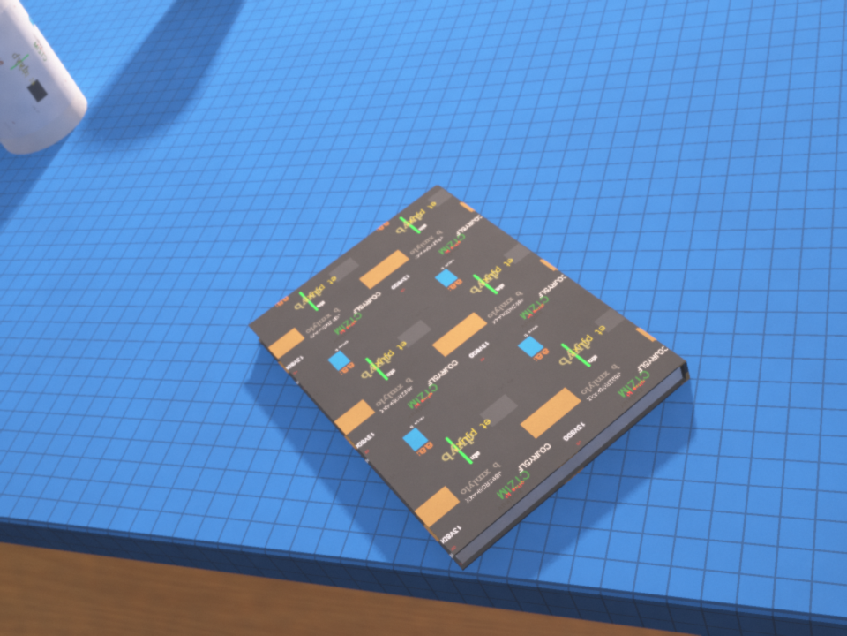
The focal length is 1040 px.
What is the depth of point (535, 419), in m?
0.44
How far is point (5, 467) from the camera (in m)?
0.55
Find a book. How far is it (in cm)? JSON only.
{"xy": [465, 368], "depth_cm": 47.3}
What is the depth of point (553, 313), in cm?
47.8
